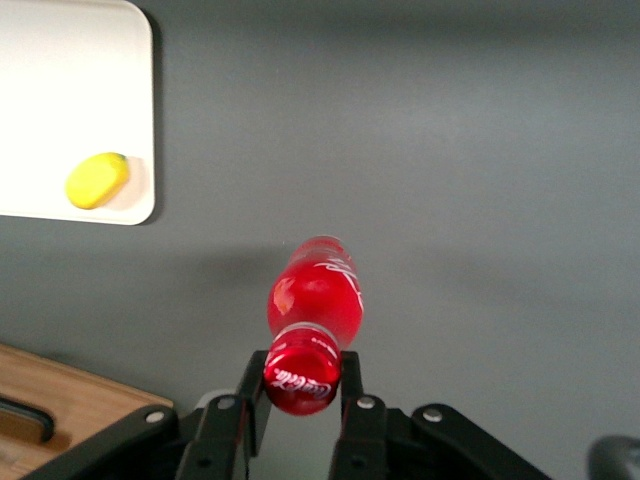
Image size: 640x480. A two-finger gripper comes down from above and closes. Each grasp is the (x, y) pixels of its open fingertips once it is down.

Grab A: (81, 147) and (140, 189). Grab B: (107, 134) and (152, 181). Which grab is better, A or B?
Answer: A

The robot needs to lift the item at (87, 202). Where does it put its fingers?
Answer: [[81, 154], [124, 204]]

